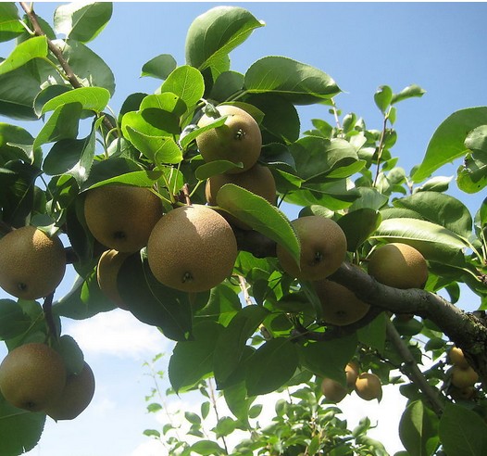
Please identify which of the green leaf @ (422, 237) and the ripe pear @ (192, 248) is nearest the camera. ripe pear
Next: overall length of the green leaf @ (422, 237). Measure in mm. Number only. 106
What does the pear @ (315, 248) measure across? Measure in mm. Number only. 70
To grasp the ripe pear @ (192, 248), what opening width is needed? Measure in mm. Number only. 85
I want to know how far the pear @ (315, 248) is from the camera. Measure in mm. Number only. 826
